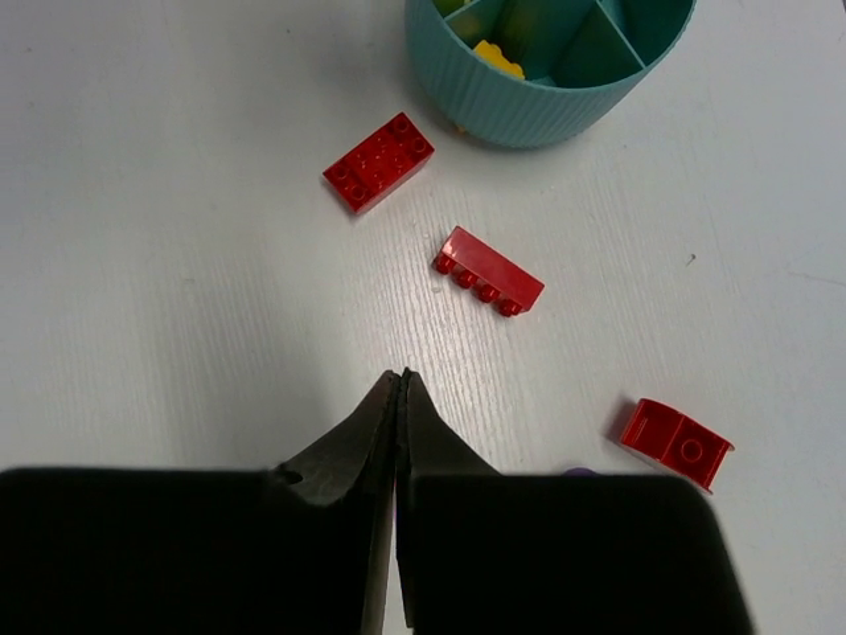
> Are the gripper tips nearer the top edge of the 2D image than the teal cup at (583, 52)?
No.
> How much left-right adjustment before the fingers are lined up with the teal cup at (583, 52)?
3.6 inches to the right.
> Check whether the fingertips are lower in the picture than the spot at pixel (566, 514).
No.
